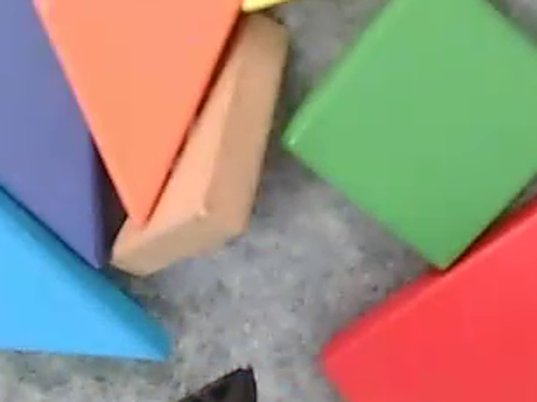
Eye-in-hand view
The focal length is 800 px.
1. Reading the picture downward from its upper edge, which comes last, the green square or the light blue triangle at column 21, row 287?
The light blue triangle
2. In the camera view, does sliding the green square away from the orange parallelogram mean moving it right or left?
Right
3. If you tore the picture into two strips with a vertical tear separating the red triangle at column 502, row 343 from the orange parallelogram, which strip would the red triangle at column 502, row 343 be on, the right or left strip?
Right
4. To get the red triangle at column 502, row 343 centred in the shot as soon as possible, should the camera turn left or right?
Right
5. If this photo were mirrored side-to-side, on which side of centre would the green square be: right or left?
Left
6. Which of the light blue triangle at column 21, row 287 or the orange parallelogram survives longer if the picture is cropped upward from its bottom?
The orange parallelogram
